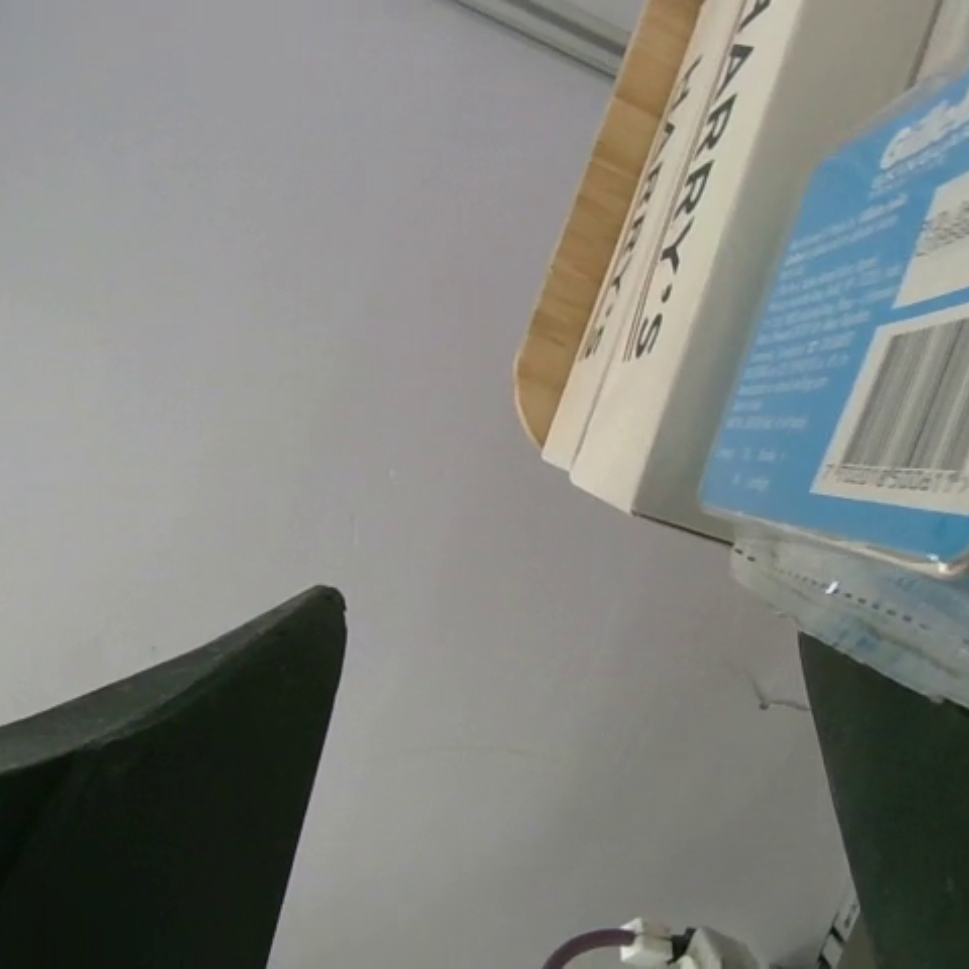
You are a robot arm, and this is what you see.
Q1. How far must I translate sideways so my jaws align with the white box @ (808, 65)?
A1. Just about 4.8 cm to the right.

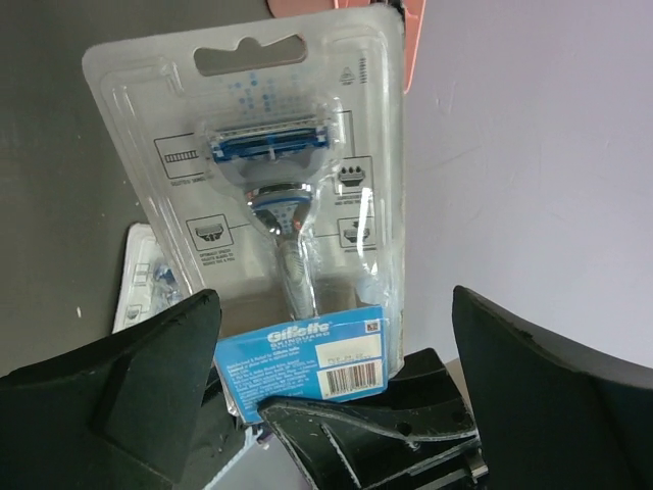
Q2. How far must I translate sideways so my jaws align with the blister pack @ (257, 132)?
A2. Just about 2.7 cm to the left.

